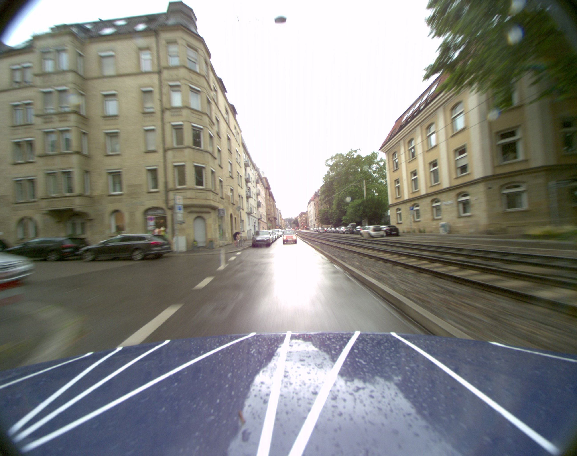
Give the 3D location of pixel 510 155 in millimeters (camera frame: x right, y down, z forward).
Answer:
(19283, -6477, 17689)

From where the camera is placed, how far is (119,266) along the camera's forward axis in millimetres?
10048

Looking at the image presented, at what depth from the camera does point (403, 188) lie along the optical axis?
1132 inches

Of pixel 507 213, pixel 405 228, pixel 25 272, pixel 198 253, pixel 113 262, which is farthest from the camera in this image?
pixel 405 228

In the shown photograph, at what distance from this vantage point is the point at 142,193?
53.0 ft

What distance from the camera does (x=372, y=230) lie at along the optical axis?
23.4 m

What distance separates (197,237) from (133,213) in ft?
17.4

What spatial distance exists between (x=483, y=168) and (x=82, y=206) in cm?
3215

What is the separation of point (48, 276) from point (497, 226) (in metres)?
27.4

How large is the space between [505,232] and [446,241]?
7.81 meters

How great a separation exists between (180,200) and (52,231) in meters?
12.2

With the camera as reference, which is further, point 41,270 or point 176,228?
point 176,228

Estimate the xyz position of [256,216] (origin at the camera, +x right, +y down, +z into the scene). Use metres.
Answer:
(-6.85, -2.88, 41.65)

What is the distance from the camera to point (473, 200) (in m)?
17.9

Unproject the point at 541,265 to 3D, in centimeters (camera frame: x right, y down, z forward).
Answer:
(679, 96, 546)

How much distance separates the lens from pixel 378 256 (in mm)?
9087

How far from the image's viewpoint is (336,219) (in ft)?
208

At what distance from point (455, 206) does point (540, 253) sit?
15.1 meters

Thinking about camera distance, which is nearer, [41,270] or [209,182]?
[41,270]

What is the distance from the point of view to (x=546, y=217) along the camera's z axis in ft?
47.7

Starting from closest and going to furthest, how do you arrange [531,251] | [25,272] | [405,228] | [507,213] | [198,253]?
[25,272], [531,251], [198,253], [507,213], [405,228]

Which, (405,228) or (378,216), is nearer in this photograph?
(405,228)

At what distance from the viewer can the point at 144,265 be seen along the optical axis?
10.1 metres
